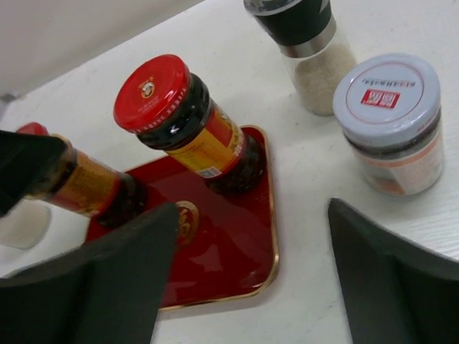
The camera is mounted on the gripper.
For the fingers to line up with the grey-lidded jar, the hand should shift 78 mm right.
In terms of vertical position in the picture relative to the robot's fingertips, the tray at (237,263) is further down.
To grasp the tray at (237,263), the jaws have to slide left.
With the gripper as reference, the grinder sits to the right.
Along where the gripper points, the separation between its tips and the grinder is 144 mm.
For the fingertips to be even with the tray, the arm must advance 41 mm.
